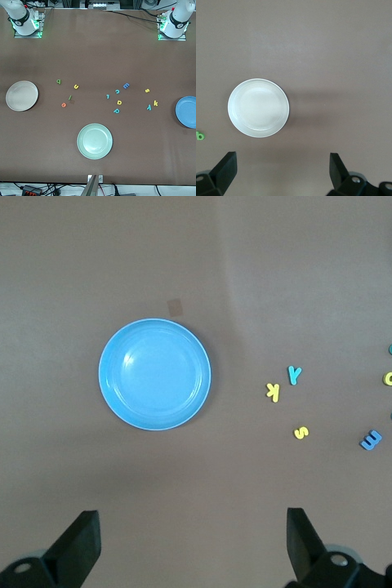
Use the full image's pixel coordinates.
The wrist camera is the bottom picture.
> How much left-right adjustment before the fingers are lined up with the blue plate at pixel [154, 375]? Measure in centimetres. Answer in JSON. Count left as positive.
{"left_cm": 10.0}
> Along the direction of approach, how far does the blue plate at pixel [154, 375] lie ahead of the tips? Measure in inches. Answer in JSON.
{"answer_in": 16.5}
